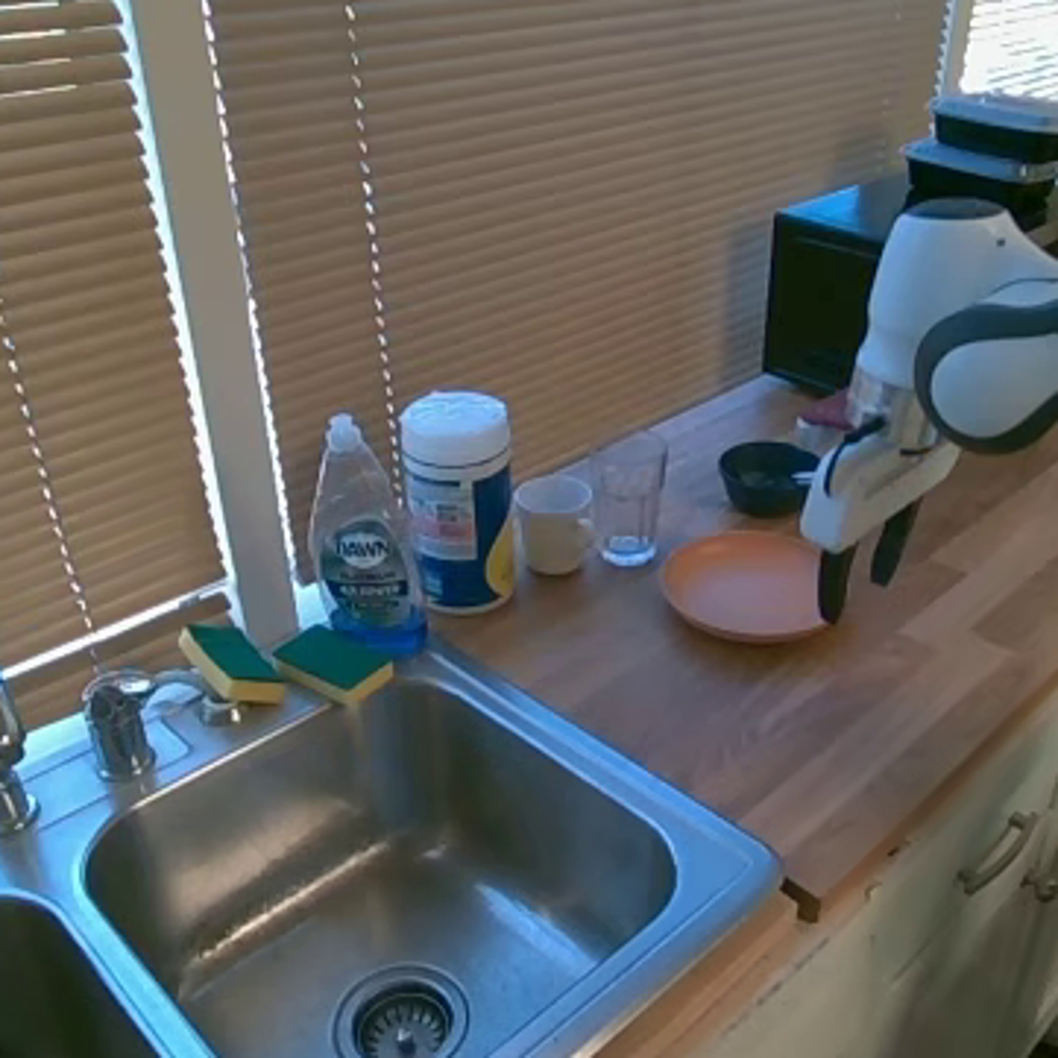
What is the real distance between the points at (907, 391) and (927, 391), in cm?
10.2
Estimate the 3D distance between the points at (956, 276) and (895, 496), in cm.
19.5
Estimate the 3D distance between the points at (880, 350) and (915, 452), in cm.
9.1
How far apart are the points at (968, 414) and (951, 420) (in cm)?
1.4
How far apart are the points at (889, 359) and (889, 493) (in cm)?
11.8
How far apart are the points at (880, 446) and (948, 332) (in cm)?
15.1
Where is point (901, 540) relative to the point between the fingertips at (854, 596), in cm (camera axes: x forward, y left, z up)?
-0.6, -3.9, 4.9
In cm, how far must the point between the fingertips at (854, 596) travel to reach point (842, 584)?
7.0
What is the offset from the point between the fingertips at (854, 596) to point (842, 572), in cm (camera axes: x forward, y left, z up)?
-7.3, 2.8, 2.3
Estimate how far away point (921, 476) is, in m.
0.98
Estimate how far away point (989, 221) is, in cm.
81.7
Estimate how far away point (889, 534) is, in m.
1.03
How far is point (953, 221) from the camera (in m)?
0.82
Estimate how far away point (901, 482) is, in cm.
94.8
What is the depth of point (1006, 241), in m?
0.82
